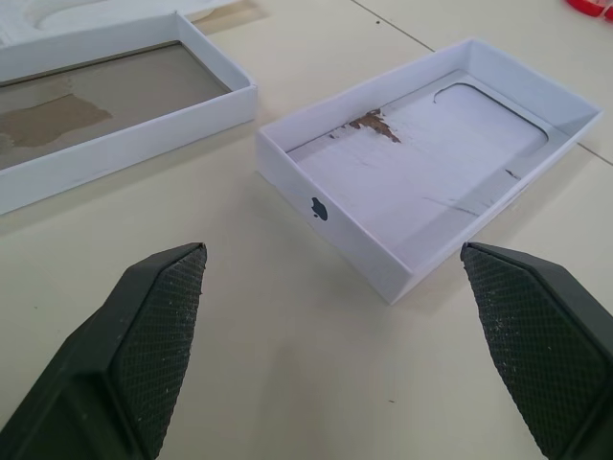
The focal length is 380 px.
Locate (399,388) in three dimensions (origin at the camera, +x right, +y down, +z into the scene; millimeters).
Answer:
(39, 63, 148)

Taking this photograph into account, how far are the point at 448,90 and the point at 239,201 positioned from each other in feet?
0.613

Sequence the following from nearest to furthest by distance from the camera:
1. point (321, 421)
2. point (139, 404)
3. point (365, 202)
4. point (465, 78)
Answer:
point (139, 404) → point (321, 421) → point (365, 202) → point (465, 78)

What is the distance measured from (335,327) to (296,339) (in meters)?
0.019

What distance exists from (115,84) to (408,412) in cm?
24.3

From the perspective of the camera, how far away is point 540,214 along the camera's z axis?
0.223m

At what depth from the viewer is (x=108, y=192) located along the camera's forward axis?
0.617 ft

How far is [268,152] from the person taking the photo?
0.192 m

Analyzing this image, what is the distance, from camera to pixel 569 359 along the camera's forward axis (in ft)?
0.204

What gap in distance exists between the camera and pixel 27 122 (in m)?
0.206

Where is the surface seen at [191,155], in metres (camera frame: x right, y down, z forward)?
(-0.062, -0.041, 0.211)

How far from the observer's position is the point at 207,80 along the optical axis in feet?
0.812

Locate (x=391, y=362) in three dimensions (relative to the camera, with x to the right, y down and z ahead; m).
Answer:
(0.037, 0.055, 0.156)

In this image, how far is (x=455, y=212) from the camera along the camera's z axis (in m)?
0.212

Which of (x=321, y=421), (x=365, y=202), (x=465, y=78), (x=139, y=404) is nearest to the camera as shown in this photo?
(x=139, y=404)

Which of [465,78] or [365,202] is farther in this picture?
[465,78]

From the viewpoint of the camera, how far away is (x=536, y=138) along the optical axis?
10.34 inches

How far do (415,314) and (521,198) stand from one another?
0.380ft

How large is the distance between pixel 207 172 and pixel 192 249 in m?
0.119

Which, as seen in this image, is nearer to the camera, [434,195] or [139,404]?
[139,404]

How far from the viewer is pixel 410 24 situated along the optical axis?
0.333 m

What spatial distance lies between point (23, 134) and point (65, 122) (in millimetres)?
21
